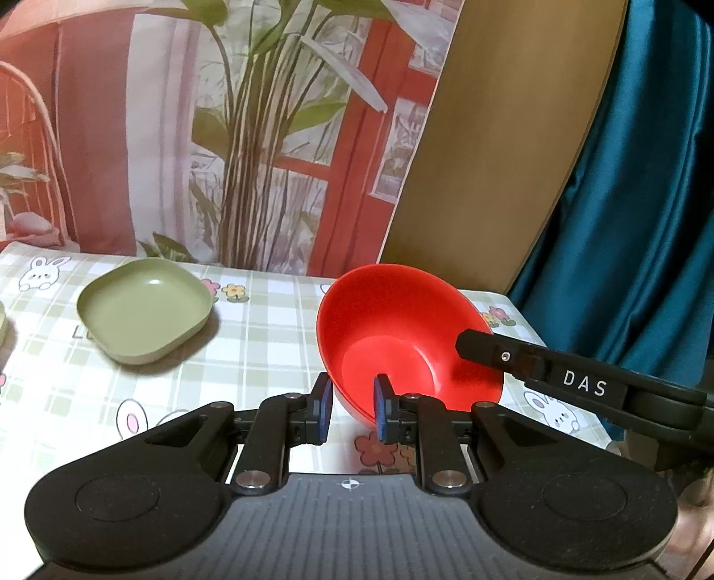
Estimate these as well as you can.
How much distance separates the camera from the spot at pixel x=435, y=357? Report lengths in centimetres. 22.1 cm.
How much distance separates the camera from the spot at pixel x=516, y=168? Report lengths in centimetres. 48.9 cm.
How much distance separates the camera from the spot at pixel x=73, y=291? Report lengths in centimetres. 32.1 cm.
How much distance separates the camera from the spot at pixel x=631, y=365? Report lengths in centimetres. 40.7 cm.
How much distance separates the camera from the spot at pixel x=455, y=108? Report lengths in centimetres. 43.0 cm.
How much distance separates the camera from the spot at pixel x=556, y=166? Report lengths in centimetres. 47.9 cm.
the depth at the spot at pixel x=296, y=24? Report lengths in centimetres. 28.4 cm.
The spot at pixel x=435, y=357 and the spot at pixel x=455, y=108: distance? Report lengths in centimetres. 40.4 cm.
